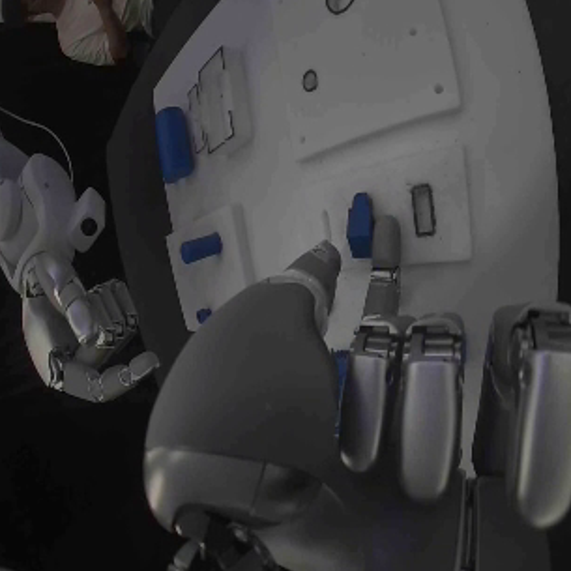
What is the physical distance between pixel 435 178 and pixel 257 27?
0.548 feet

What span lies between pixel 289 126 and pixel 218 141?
61 millimetres

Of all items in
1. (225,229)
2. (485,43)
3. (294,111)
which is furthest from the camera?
(225,229)

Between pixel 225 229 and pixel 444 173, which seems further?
pixel 225 229

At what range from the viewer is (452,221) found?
107 millimetres

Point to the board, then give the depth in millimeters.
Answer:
(384, 49), 107 millimeters

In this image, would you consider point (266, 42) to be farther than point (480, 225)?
Yes

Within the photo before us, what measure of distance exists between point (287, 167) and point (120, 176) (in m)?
0.43

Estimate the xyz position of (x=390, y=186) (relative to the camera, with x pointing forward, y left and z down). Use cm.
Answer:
(12.5, -5.6, -4.4)

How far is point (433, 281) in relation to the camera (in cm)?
12.8

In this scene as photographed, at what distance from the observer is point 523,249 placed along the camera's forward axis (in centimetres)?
9.0

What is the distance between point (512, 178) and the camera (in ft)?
0.29

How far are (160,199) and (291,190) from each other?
0.800 feet

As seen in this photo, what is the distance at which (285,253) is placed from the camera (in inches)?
7.69

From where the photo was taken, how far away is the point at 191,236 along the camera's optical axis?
0.847 ft

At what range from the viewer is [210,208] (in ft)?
0.81

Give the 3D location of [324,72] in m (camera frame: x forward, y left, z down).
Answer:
(0.132, -0.020, -0.104)

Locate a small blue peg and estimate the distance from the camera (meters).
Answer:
(360, 225), 0.123 meters

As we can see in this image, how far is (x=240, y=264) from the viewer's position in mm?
218
